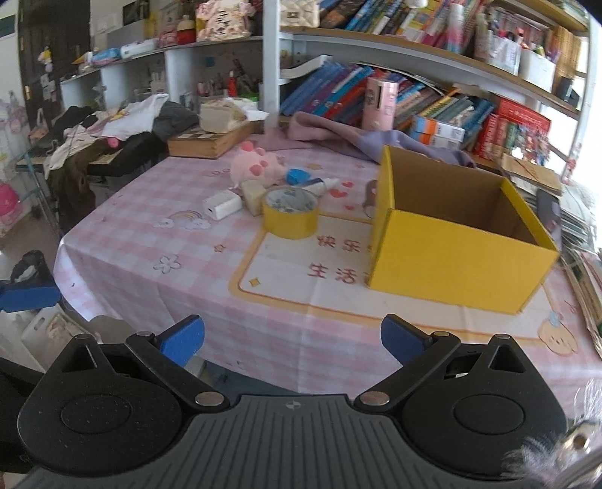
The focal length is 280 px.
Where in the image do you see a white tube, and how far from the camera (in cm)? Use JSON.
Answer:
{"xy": [323, 184], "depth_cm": 49.8}

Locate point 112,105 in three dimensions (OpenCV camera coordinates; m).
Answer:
(-0.809, -0.659, 0.963)

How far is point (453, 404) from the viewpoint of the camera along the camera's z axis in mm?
46

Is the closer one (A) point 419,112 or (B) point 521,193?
(B) point 521,193

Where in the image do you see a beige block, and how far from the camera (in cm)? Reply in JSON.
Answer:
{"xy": [254, 192], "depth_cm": 44.5}

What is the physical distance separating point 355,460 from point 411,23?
0.88 metres

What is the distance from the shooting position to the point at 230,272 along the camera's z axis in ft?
1.19

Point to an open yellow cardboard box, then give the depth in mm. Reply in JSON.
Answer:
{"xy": [462, 259], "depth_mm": 277}

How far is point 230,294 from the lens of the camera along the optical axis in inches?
13.15

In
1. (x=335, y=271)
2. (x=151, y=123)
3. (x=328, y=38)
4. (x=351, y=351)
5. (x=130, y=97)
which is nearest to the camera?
(x=351, y=351)

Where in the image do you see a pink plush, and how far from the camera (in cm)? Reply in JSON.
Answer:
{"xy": [254, 167], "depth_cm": 46.8}

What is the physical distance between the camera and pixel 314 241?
0.41 m

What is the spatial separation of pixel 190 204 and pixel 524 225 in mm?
562

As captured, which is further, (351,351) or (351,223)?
(351,223)

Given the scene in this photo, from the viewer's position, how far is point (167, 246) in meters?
0.40

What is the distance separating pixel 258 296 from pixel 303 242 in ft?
0.39

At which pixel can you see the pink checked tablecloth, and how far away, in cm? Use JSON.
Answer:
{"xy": [158, 233], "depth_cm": 42.1}

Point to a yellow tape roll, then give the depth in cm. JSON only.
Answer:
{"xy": [290, 217], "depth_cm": 39.7}

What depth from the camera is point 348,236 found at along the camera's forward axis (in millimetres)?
428

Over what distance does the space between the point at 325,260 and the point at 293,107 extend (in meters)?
0.62

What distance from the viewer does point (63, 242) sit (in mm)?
403

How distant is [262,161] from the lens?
0.49m

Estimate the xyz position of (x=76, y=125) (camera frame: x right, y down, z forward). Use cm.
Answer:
(-78.3, -45.6, 72.7)
